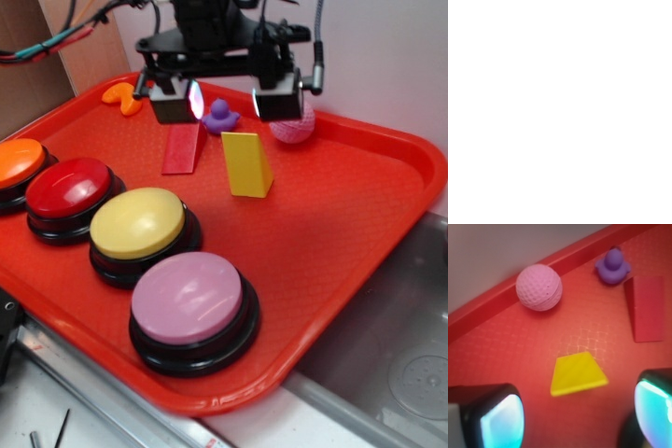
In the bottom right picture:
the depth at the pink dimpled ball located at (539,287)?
11.5 cm.
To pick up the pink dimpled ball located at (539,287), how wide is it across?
3.7 cm.
